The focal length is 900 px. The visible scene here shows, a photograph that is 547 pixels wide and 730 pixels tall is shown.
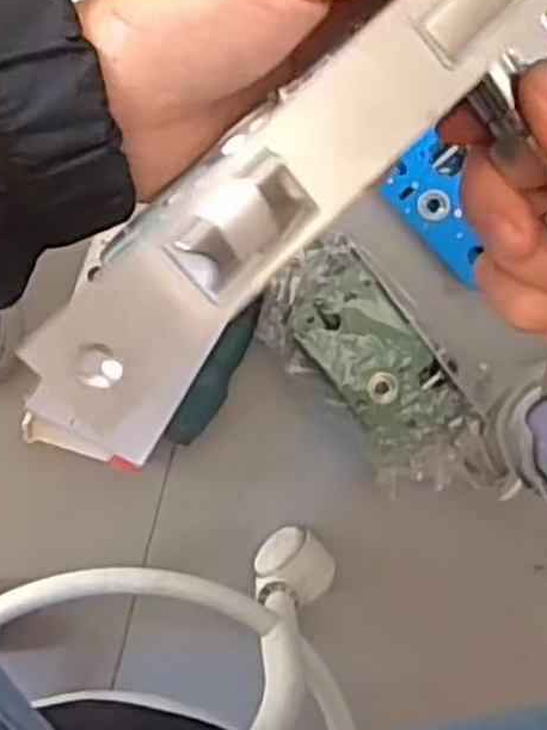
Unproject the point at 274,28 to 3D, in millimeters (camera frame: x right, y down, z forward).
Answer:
(0, -74, 190)

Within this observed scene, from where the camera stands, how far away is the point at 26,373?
65.0 cm

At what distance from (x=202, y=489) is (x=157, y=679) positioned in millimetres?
157

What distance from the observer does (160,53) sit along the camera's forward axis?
0.189m

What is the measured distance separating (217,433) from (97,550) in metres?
0.131

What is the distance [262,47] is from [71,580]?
1.624 ft

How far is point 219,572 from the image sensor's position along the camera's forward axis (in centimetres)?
71.1

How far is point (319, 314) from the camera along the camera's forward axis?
633 mm

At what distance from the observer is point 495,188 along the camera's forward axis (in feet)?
0.733

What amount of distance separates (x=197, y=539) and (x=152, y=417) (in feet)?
0.424

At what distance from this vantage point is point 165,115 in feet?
0.658

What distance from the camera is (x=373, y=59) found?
0.164m

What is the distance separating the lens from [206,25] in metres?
0.187

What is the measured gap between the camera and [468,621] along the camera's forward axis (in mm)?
760

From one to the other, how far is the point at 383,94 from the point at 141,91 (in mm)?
59

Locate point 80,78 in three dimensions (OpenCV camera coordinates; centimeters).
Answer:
(-4.2, -6.2, 18.8)

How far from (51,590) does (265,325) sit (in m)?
0.227

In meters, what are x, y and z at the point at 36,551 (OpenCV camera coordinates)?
(-0.179, 0.137, 0.692)
